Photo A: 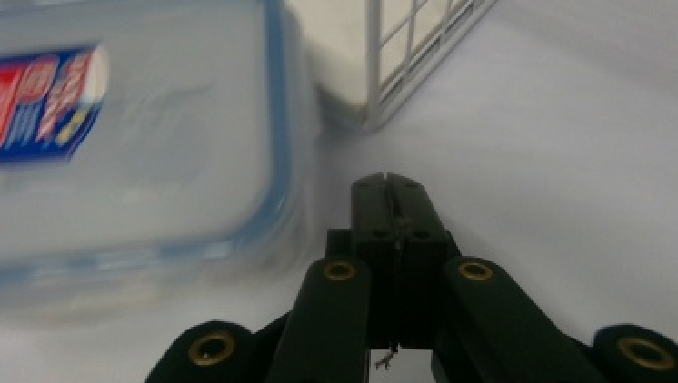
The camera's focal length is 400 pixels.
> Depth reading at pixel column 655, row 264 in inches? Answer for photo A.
4.6
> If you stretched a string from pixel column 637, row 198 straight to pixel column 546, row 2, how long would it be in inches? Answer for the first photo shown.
3.7
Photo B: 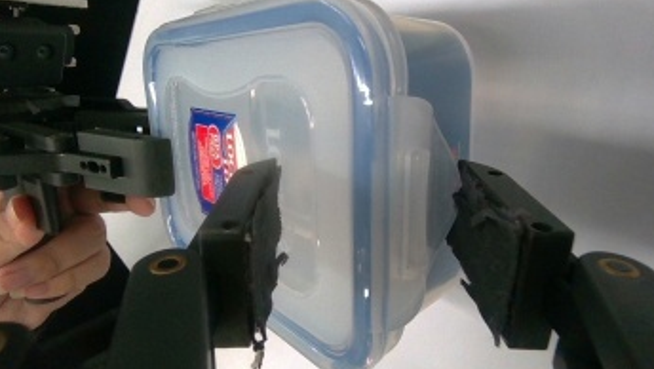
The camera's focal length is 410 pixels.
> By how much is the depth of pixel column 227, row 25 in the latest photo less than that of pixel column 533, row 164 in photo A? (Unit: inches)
1.1
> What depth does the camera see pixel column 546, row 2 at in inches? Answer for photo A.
6.6
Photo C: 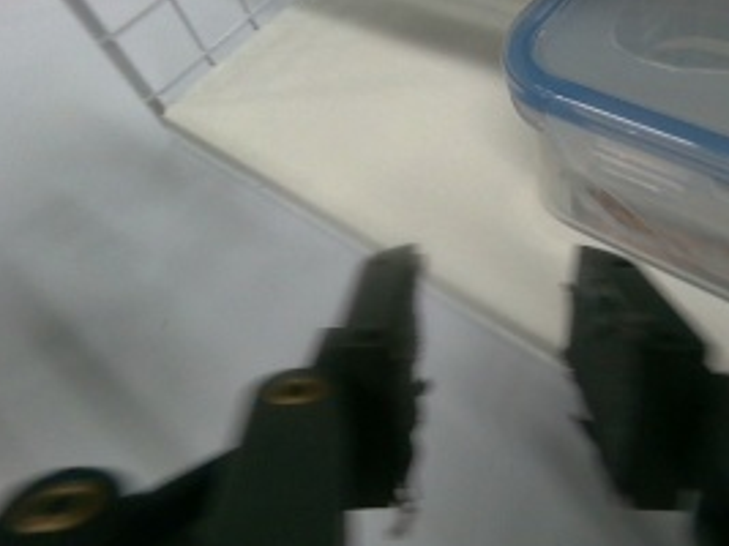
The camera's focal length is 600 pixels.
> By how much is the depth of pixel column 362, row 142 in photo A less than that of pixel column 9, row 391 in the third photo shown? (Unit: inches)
2.1
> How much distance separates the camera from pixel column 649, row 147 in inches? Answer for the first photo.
5.2
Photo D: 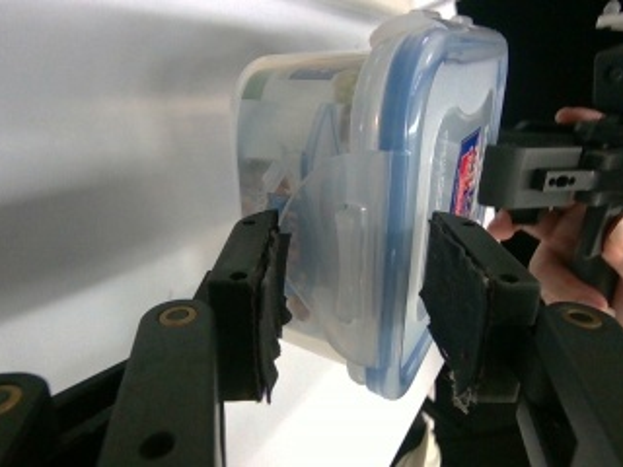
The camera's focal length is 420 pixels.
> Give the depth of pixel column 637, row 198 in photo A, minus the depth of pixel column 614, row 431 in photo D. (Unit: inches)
3.1
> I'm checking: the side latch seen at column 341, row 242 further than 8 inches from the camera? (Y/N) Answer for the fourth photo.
N.
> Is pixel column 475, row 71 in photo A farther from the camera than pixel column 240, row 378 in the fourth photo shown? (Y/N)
Y.
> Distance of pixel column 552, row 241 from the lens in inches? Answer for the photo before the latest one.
6.1
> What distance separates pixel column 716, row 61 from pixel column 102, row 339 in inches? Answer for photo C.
7.4
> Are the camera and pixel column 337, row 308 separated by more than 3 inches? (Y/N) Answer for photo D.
Y.
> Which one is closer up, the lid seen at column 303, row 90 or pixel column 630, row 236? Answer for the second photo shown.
lid seen at column 303, row 90
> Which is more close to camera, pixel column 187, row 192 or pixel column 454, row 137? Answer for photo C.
pixel column 454, row 137
